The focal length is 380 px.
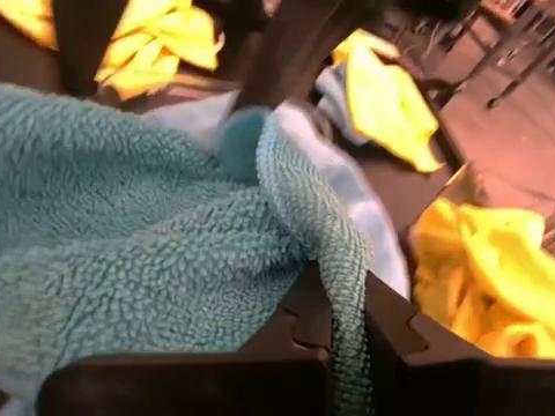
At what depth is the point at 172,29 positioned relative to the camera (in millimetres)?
447

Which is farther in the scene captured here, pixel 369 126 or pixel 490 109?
pixel 490 109

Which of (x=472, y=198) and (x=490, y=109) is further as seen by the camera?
(x=490, y=109)

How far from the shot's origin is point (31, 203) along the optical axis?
132 mm

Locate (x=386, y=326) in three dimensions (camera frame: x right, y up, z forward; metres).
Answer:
(0.020, -0.021, 0.066)

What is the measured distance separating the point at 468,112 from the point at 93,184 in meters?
3.745

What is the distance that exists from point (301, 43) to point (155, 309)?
9.2 cm

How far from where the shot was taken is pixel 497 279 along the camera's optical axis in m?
0.296

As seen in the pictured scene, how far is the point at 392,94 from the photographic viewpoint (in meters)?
0.552

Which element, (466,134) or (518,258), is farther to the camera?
(466,134)

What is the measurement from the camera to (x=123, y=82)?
1.244ft

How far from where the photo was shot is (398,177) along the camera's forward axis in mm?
519

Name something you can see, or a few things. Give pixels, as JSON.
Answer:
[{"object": "turquoise towel", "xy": [105, 244]}]

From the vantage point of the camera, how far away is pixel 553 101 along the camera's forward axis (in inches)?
183.86

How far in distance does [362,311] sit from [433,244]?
0.340m

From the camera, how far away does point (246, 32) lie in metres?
0.569

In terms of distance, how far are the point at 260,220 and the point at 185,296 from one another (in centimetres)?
3.0

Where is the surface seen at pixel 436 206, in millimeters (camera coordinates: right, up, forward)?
(180, 2, 414)
